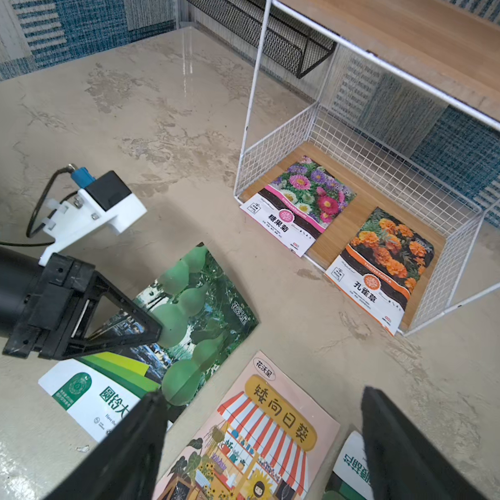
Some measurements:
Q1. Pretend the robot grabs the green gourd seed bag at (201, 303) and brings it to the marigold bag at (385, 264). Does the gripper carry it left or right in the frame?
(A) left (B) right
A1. (B) right

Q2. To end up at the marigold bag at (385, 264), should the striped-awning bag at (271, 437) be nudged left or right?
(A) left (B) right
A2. (B) right

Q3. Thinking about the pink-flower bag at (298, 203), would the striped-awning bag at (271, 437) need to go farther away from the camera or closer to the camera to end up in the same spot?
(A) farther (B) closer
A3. (A) farther

